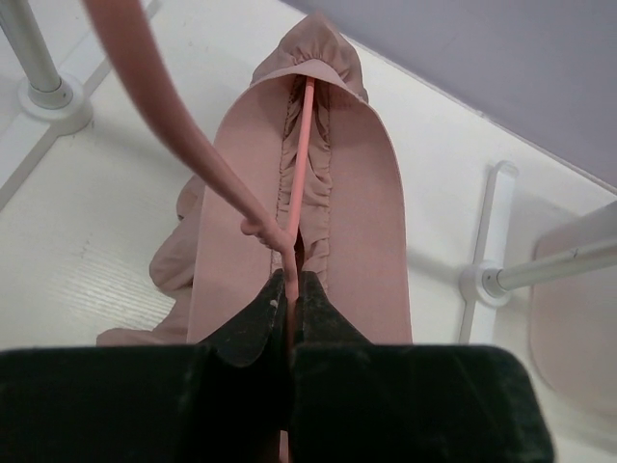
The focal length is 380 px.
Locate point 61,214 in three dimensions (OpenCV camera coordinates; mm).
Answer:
(-237, -21, 355)

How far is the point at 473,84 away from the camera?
0.54 metres

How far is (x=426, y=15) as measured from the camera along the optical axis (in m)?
0.47

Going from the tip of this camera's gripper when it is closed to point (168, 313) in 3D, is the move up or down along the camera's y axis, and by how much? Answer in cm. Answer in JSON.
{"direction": "down", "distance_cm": 5.6}

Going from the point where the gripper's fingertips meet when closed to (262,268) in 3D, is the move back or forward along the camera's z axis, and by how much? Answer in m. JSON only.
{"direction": "forward", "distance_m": 0.046}

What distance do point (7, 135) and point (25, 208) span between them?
0.233 ft

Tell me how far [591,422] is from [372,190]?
477mm

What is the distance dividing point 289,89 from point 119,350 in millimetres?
191

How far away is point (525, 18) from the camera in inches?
17.30

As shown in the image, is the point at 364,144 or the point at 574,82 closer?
the point at 364,144

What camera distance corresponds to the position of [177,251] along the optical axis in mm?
332

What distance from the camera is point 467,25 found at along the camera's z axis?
0.47 meters

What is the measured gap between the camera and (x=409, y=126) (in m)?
0.52

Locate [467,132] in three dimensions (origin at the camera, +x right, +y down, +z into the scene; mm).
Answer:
(228, -153, 549)

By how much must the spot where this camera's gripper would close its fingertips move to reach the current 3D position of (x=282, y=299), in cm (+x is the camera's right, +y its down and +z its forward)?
(-0.3, 0.2, -3.8)

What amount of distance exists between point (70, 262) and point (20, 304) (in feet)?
0.17

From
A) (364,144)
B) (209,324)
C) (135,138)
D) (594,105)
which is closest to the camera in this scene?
(209,324)

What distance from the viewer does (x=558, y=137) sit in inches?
22.36

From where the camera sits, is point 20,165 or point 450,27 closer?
point 20,165

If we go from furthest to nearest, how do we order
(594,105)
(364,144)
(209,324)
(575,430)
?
(594,105), (575,430), (364,144), (209,324)

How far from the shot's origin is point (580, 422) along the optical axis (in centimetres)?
45.6

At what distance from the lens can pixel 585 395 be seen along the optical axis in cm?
40.8

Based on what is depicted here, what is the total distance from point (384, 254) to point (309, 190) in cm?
5.3

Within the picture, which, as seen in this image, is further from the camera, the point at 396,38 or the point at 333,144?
the point at 396,38

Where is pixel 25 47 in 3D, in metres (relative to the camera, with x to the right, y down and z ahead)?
(-0.225, -0.149, 0.294)

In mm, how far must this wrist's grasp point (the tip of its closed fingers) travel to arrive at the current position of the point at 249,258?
53

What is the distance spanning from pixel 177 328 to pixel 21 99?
0.861ft
